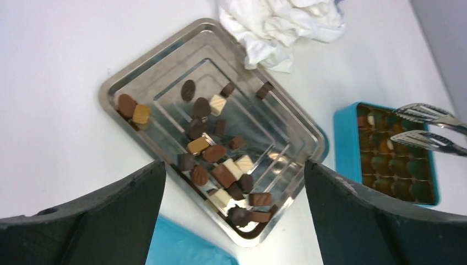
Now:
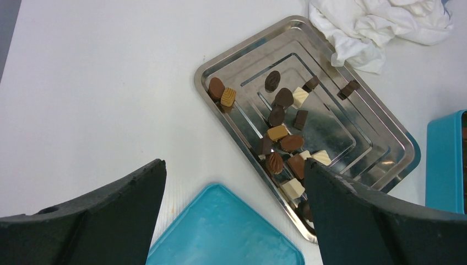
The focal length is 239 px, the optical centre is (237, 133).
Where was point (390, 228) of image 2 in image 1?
on the gripper
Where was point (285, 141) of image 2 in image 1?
[207, 152]
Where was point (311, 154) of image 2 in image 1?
[234, 162]
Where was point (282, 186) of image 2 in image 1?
[210, 197]
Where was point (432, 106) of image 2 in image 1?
[335, 98]
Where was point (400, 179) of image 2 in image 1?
hidden
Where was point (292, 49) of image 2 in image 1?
[205, 55]
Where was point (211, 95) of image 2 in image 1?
[122, 114]
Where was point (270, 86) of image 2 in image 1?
[186, 97]
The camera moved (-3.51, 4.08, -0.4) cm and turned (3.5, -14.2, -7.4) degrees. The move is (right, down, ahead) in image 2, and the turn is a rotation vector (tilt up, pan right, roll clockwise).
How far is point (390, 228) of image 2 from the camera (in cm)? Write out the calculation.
Match in image 1: it moves with the camera, so can't triangulate
Depth by eye ≈ 6.5 cm
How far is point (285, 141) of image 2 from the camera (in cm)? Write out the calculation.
Match in image 1: (207, 152)
Lens distortion: small
Without the rotation = (207, 152) rotated by (-3.5, 14.2, 7.4) degrees = (263, 167)
Shift in y = 167 − 141 = 26 px
Pixels from centre = 167 − 133 = 34 px
Depth = (focal length × move down − pixels from centre × move ahead) ÷ shift = (239 × 4.08 − 34 × (-0.4)) ÷ 26 = (975.12 − (-13.6)) ÷ 26 = 988.72 ÷ 26 = 38.0 cm
